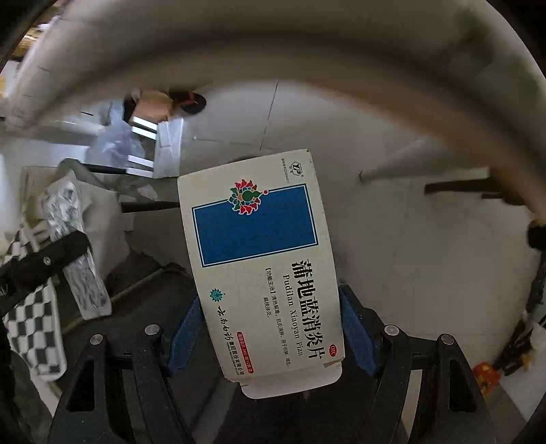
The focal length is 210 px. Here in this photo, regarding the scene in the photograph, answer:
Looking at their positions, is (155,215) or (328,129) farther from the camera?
(155,215)

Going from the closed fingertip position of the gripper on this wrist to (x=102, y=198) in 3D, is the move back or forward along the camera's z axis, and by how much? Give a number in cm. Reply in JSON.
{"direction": "forward", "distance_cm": 24.5}

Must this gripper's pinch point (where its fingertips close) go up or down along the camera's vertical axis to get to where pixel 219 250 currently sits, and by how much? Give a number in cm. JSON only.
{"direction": "up", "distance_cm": 2.7}

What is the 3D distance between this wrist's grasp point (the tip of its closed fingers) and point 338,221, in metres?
0.65

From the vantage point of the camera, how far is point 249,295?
0.11m

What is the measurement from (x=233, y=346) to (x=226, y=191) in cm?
8.6

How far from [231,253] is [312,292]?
0.05 metres

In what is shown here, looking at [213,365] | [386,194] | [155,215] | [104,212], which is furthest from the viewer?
[155,215]

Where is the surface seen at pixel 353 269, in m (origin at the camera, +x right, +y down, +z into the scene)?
(0.309, 0.139, 0.734)

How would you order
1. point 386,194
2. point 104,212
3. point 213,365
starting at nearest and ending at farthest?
1. point 104,212
2. point 213,365
3. point 386,194

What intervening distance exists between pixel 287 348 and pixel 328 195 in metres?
0.67

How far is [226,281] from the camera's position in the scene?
10.6 cm

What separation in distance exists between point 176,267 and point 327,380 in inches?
33.56

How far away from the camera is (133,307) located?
548 mm

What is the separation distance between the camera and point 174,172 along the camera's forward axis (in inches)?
31.08

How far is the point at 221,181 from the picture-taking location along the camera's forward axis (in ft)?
0.35

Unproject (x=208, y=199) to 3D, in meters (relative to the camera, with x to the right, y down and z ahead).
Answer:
(-0.032, -0.017, 0.107)

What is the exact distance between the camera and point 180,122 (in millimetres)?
765

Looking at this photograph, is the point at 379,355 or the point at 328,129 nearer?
the point at 379,355

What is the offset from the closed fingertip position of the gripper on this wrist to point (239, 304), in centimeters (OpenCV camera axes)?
(-1.7, 0.2, -2.3)

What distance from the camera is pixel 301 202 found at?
11.1cm

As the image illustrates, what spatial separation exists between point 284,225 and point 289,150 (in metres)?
0.68

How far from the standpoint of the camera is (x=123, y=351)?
0.199 feet

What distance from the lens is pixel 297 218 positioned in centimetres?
11.1

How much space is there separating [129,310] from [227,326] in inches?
24.61

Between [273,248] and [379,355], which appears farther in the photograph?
[273,248]

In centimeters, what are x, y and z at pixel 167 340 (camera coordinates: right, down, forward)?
(-4.2, 4.4, 7.0)
